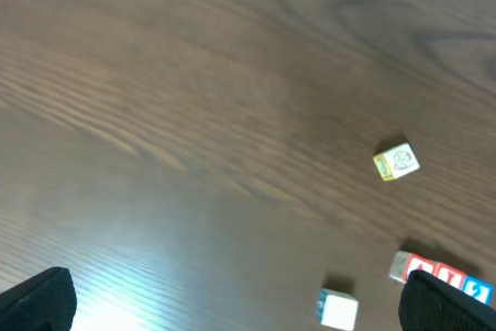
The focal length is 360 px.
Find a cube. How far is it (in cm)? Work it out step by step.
Location: (338, 305)
Edge pixels: (332, 327), (341, 293)
Span in pixels = √((341 - 332)² + (327 - 293)²) = 35 px
Actual span ≈ 3.5 cm
Distance from the camera = focal length × actual span / span in pixels = 360 × 3.5 / 35 = 36.0 cm
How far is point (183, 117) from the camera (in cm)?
40.7
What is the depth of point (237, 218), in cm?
39.3
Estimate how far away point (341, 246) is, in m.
0.393
